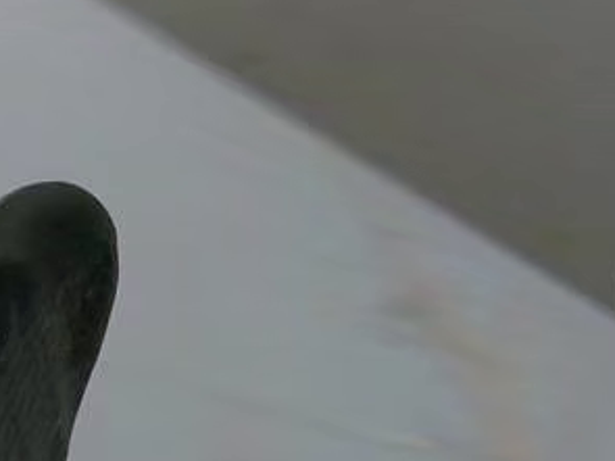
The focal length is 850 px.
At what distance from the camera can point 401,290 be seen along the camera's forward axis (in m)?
0.315

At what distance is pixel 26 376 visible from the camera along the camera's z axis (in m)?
0.076

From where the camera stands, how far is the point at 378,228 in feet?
1.160

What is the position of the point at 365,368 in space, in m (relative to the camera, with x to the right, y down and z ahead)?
(0.018, 0.042, 0.263)

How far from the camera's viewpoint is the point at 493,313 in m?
0.327

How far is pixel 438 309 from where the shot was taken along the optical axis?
314mm

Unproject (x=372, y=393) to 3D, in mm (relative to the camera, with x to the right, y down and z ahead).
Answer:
(19, 47, 253)

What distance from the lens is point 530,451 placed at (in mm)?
259

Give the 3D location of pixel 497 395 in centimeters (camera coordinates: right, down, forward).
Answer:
(6.2, 5.3, 28.0)

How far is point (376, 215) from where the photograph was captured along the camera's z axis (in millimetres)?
364

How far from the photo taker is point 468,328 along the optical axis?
0.310 meters

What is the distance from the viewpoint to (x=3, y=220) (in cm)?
8.9
